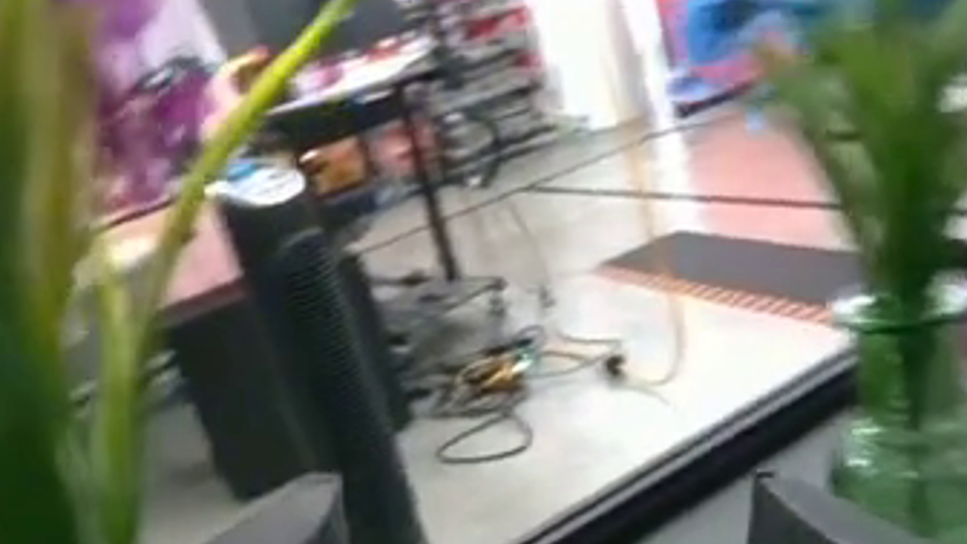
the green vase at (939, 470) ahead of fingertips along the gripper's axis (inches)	8.0
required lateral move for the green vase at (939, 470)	right
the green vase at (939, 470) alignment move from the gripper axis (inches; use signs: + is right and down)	(6.3, 3.9)
